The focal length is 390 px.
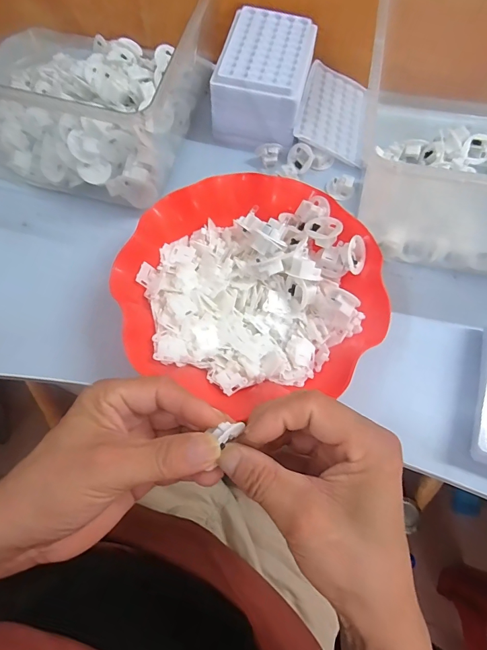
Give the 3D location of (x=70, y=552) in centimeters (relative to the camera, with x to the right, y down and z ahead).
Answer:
(-9.9, 12.9, 22.3)

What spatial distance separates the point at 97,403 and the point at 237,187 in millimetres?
244

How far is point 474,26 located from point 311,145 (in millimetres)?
249

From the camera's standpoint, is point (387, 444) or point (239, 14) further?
point (239, 14)

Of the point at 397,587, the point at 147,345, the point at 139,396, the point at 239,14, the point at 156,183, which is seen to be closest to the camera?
the point at 397,587

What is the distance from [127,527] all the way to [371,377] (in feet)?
0.883

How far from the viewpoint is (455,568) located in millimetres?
895

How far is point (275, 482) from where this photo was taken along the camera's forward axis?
0.678 feet

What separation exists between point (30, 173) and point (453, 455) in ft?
1.668

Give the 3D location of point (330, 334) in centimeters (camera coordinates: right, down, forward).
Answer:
(7.7, 0.9, 34.5)

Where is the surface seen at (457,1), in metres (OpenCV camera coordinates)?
(0.251, -0.380, 0.460)

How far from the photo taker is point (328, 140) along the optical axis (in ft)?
1.492

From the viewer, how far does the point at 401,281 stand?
1.326 feet

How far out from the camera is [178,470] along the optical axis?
0.205 m

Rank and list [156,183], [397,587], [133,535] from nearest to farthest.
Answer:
[397,587], [133,535], [156,183]

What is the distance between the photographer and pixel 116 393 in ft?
0.754

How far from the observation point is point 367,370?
1.233 feet

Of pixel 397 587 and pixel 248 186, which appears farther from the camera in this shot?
pixel 248 186

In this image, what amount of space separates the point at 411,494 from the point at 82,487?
752 millimetres

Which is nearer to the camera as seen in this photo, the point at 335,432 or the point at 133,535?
the point at 335,432

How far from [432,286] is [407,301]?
3.3cm

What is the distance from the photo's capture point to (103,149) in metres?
0.388

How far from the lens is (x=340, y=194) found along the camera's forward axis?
449 millimetres
